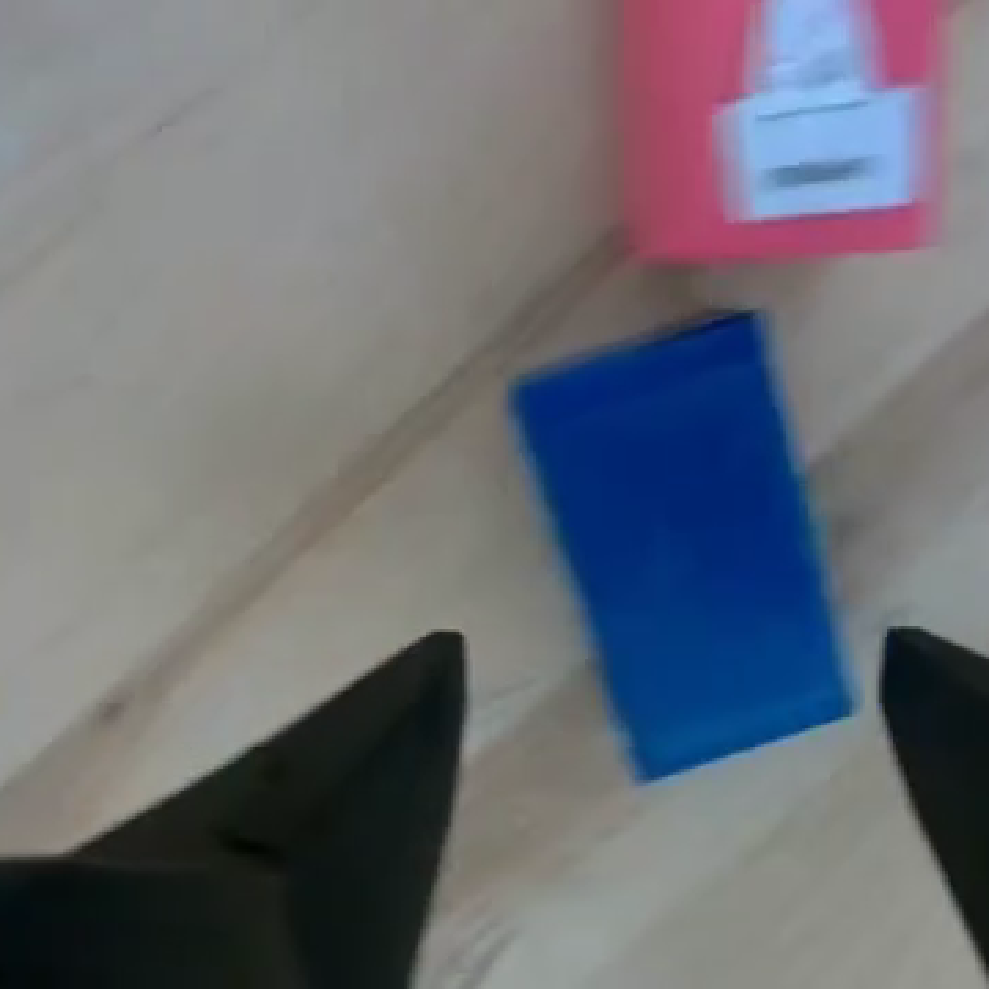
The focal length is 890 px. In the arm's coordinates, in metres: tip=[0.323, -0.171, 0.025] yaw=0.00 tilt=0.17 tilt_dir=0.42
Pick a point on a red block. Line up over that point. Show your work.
Red block: pixel (781, 124)
Spot straight below the gripper: (642, 609)
Offset right in the picture ~ 0.011 m
Offset up in the picture ~ 0.061 m
Picture right, in the arm's axes = (cos(yaw), sin(yaw)) = (cos(0.00), sin(0.00)) = (1.000, 0.000)
Picture up, in the arm's axes = (-sin(yaw), cos(yaw)) = (0.000, 1.000)
Move = offset right * picture right + offset up * picture up = 0.011 * (1.000, 0.000) + 0.061 * (0.000, 1.000) = (0.011, 0.061) m
Goal = tip + move = (0.323, -0.171) + (0.011, 0.061) = (0.334, -0.110) m
Length of the move = sqrt(0.011**2 + 0.061**2) = 0.062 m
Lined up to begin with (within 0.02 m)? 0.062 >= 0.02, so no
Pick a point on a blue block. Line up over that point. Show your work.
Blue block: pixel (682, 545)
Spot straight below the gripper: (642, 609)
Offset right in the picture ~ 0.006 m
Offset up in the picture ~ 0.009 m
Picture right, in the arm's axes = (cos(yaw), sin(yaw)) = (cos(0.00), sin(0.00)) = (1.000, 0.000)
Picture up, in the arm's axes = (-sin(yaw), cos(yaw)) = (0.000, 1.000)
Move = offset right * picture right + offset up * picture up = 0.006 * (1.000, 0.000) + 0.009 * (0.000, 1.000) = (0.006, 0.009) m
Goal = tip + move = (0.323, -0.171) + (0.006, 0.009) = (0.329, -0.162) m
Length of the move = sqrt(0.006**2 + 0.009**2) = 0.011 m
Lined up to begin with (within 0.02 m)? 0.011 < 0.02, so yes
